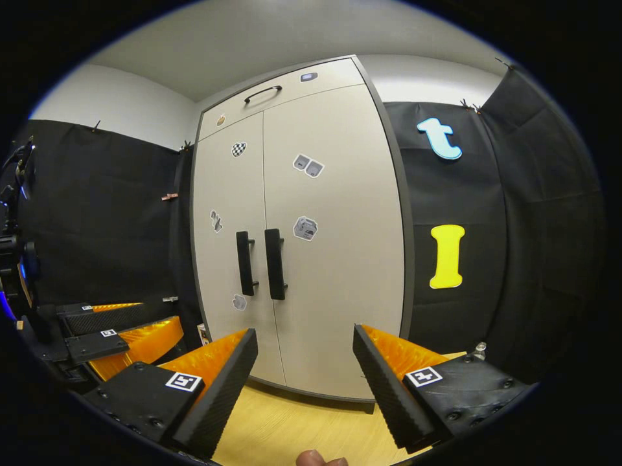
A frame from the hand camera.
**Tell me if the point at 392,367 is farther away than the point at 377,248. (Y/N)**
N

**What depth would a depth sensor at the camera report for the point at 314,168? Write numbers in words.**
fourteen inches

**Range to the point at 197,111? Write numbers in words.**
fifty-eight inches

